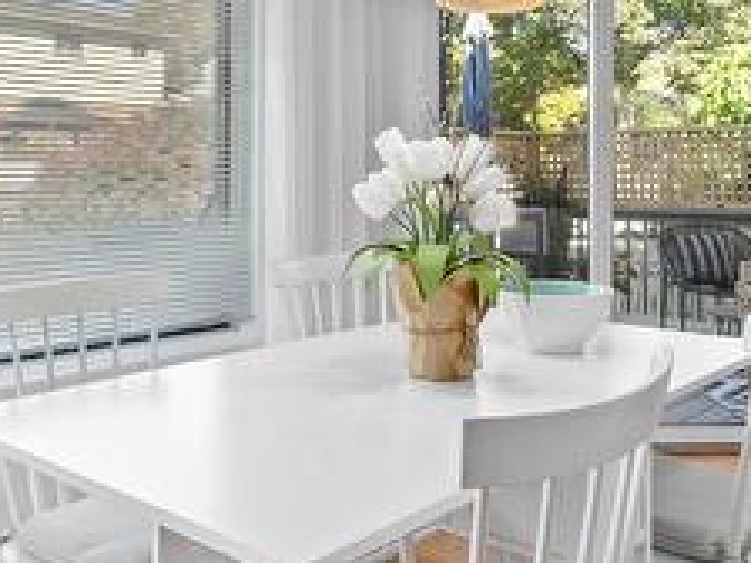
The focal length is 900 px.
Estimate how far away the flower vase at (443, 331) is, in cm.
180.2
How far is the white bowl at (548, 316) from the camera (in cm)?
203.5
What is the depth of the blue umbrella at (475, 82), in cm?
252.3
